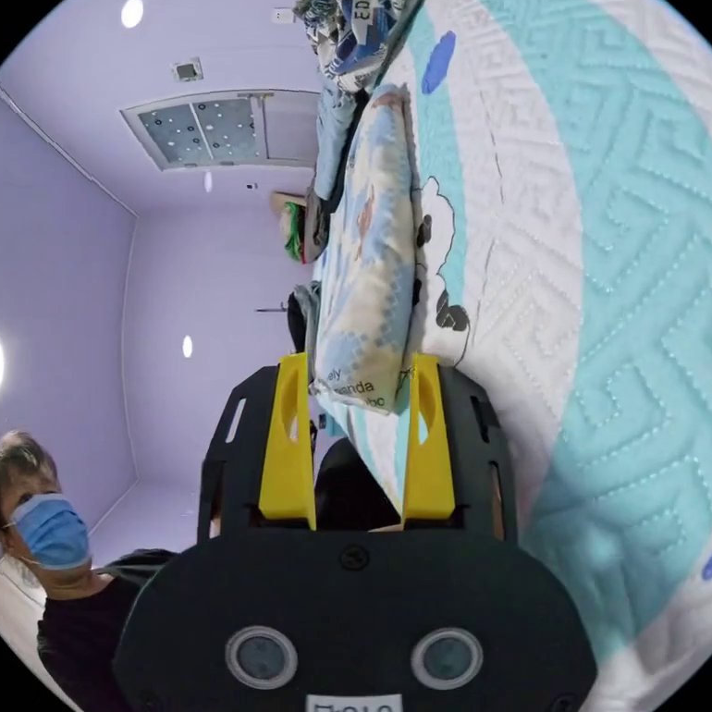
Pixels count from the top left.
nearer the camera? the spot at (541, 543) or the spot at (301, 209)
Reply in plain English.
Between the spot at (541, 543) and the spot at (301, 209), the one closer to the camera is the spot at (541, 543).
nearer the camera? the spot at (192, 207) or the spot at (454, 273)
Reply in plain English.
Between the spot at (192, 207) and the spot at (454, 273), the one closer to the camera is the spot at (454, 273).
What's the camera's distance to the spot at (232, 208)? Reply in plain English.
The depth at the spot at (232, 208) is 2.23 m.
Depth of the spot at (204, 328) from the viewer? Reply in plain English.
From the viewpoint of this photo, the spot at (204, 328) is 2.38 m away.
Please tell me the depth of the spot at (190, 490) as seen from the camera. Reply in plain English.
In this image, the depth of the spot at (190, 490) is roughly 2.53 m.
how far away is the spot at (301, 209) from the spot at (232, 208)
Reply in plain English.
The direct distance between the spot at (232, 208) and the spot at (301, 209) works out to 0.79 m.
Work out how far the spot at (192, 207) is from the spot at (190, 490). Reply in plain English.
The real-world distance between the spot at (192, 207) and the spot at (190, 490) is approximately 3.14 m.
